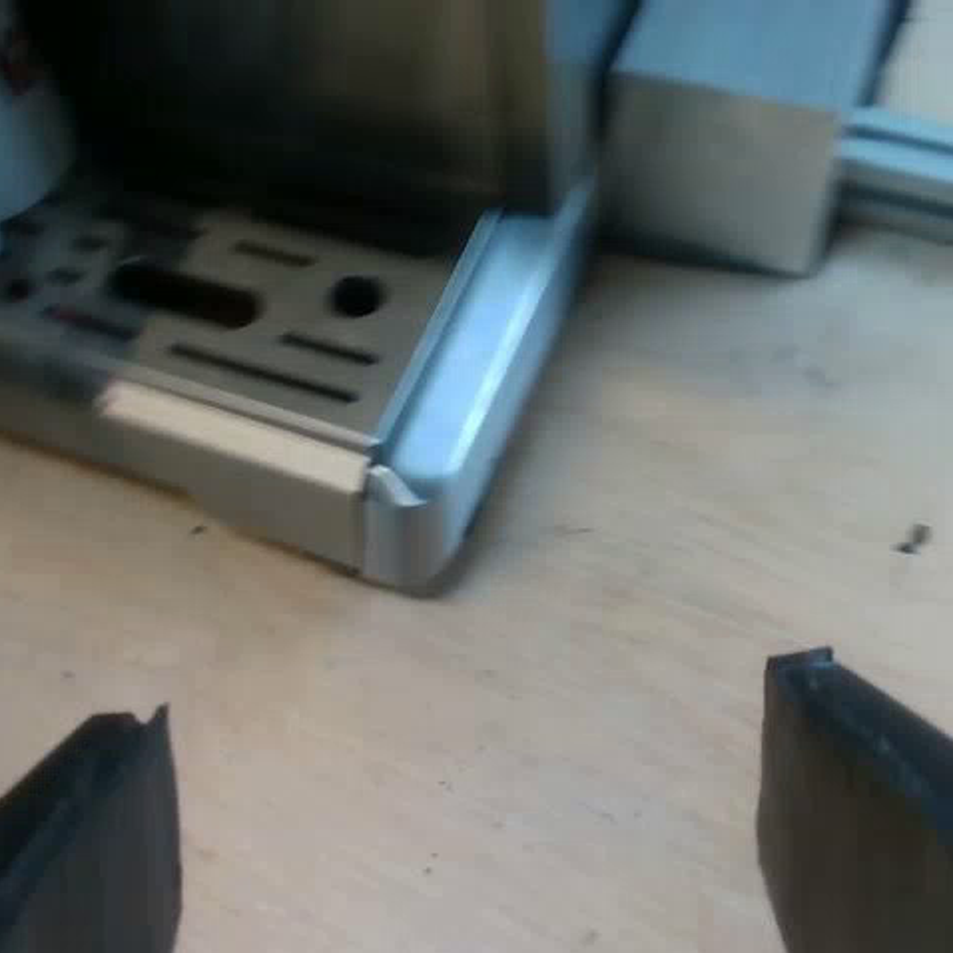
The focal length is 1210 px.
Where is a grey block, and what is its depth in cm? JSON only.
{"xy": [732, 94], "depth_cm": 40.9}
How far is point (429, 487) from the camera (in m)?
0.37
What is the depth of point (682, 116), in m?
0.42
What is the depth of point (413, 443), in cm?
37.4
